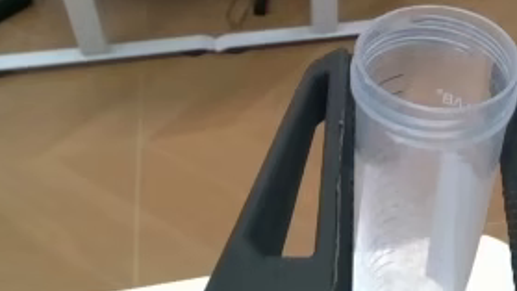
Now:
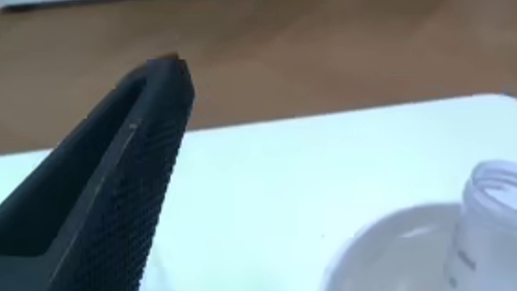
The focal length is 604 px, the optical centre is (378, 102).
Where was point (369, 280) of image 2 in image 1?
out of view
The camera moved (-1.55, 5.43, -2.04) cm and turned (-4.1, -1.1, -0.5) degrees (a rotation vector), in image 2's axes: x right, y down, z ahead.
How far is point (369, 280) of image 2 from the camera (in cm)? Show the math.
In image 1: out of view, so can't triangulate
Depth by eye ≈ 17.4 cm
